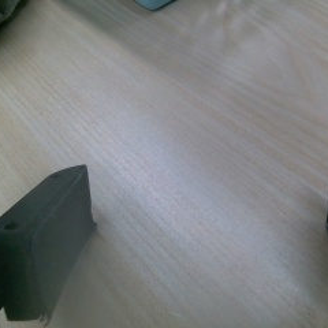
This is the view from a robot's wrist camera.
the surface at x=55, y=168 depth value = 11.7 centimeters
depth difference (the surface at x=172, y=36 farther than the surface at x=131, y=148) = 2.8 centimeters
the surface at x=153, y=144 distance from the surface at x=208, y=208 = 3.4 centimeters
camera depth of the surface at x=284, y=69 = 13.1 centimeters
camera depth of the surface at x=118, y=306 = 9.2 centimeters
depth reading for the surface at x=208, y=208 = 10.4 centimeters
